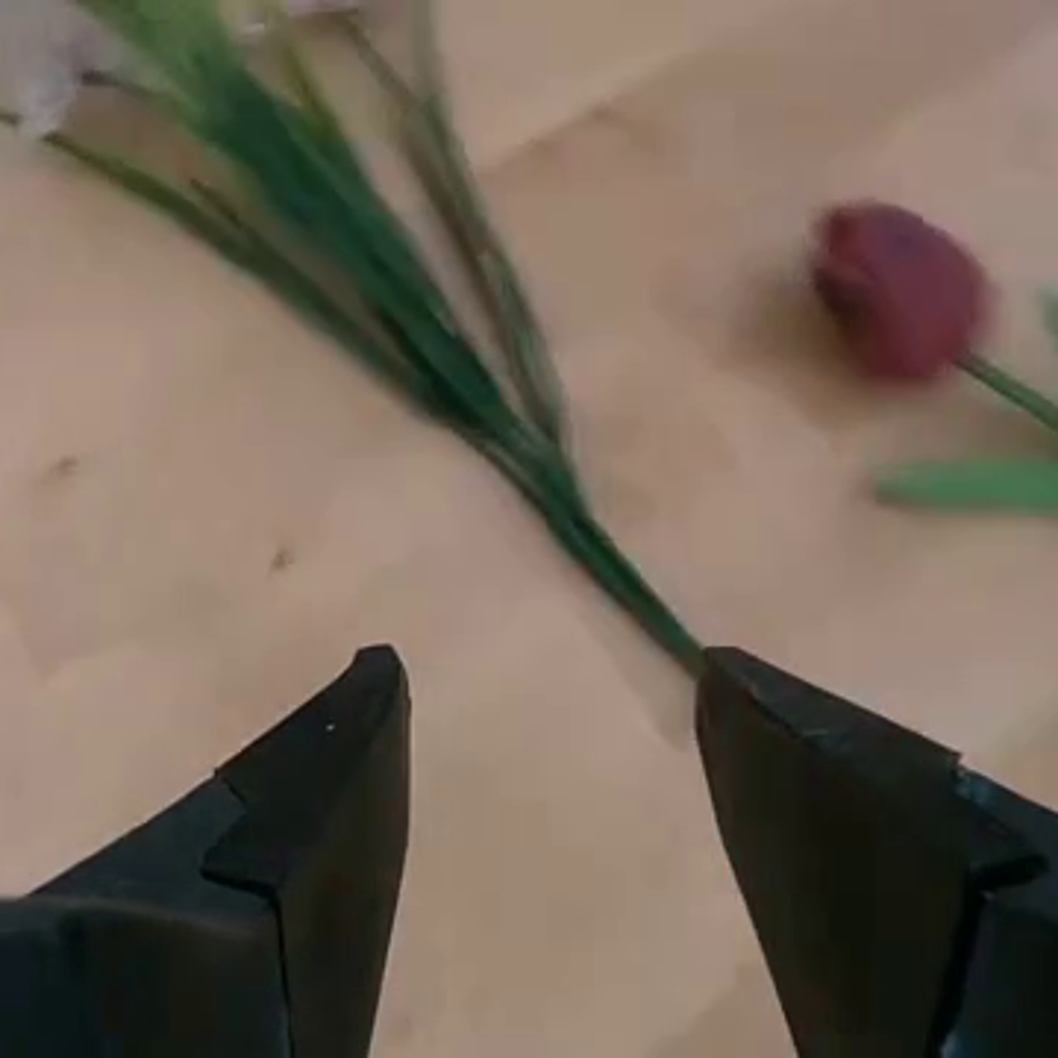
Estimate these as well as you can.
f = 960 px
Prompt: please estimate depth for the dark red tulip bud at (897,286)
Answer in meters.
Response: It's roughly 0.215 meters from the lens.

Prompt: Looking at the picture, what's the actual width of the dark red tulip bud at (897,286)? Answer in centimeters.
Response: I'd put it at 3.3 centimeters.

